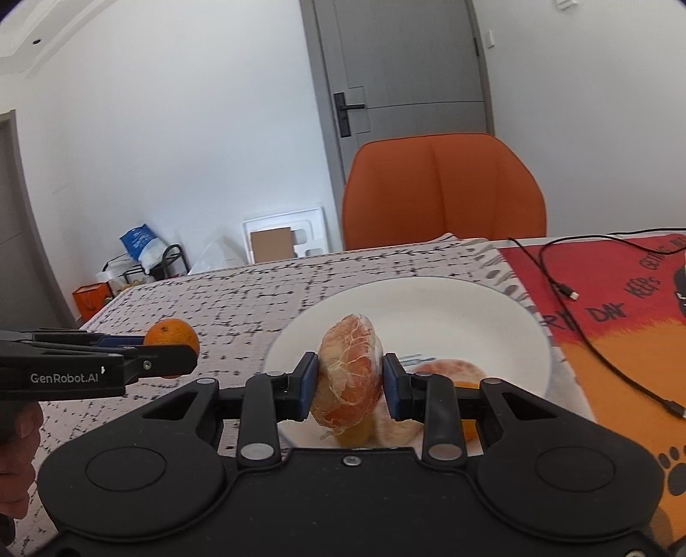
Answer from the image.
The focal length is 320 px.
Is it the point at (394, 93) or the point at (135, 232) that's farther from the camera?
That's the point at (135, 232).
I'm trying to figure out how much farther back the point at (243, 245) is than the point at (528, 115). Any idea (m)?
The point at (243, 245) sits 0.77 m further back.
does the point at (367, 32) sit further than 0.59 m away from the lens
yes
